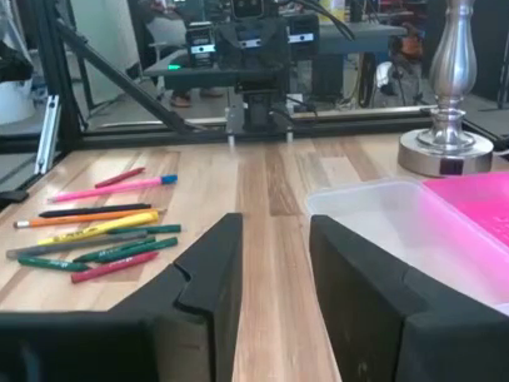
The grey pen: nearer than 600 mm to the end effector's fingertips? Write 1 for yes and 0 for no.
1
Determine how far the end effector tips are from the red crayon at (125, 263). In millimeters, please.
337 mm.
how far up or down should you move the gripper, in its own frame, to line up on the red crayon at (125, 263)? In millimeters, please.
187 mm down.
